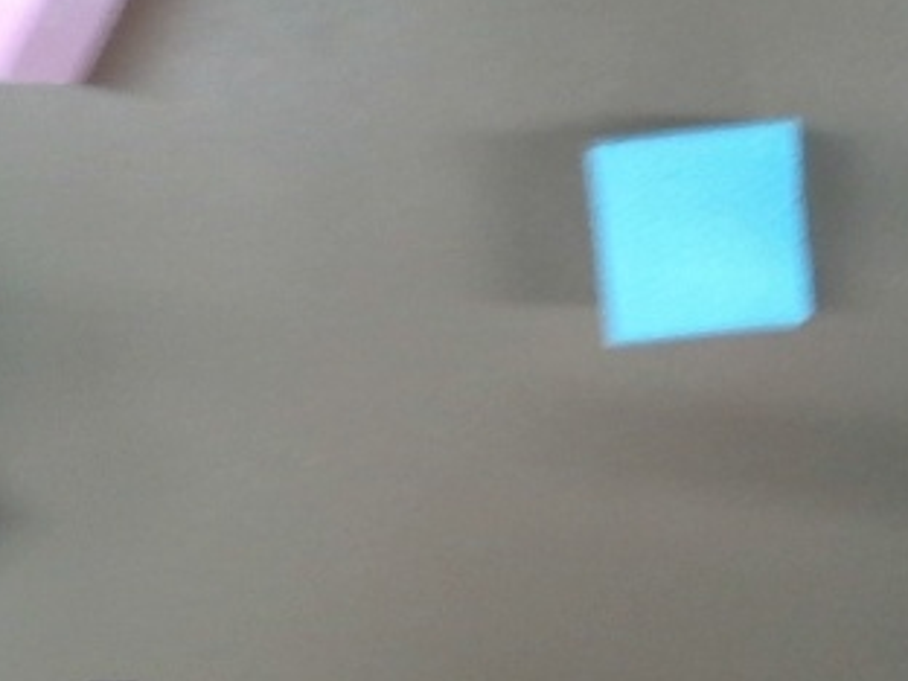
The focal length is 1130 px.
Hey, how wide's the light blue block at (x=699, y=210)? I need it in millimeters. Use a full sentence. The light blue block at (x=699, y=210) is roughly 61 mm across.
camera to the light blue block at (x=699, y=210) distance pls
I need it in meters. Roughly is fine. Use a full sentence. The light blue block at (x=699, y=210) sits 0.33 m from the camera.
